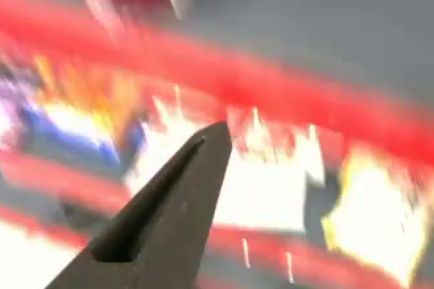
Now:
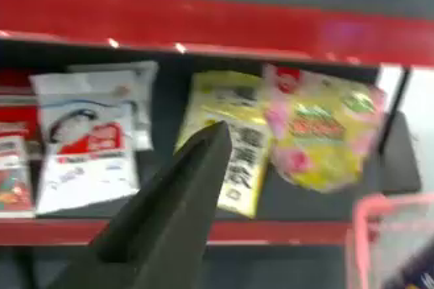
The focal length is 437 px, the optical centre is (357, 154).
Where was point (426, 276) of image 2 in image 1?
out of view
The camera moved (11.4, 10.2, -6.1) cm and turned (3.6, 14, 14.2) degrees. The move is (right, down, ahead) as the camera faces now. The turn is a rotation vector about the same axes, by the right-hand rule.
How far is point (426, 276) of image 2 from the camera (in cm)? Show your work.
In image 1: out of view, so can't triangulate
Depth by eye ≈ 43.4 cm
